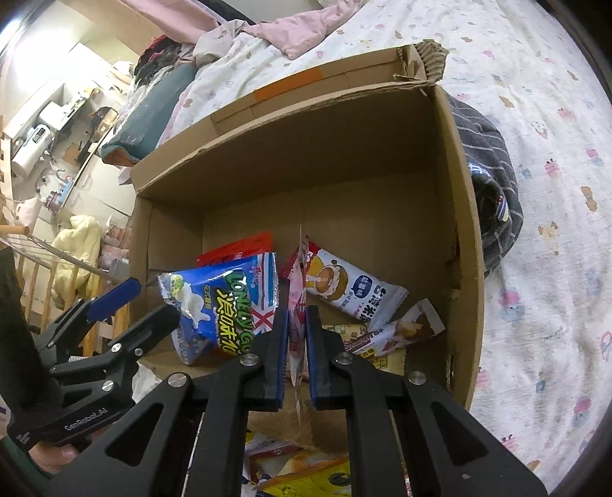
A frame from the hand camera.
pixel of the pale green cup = Pale green cup not found.
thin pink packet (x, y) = 297,306
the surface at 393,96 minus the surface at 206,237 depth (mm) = -197
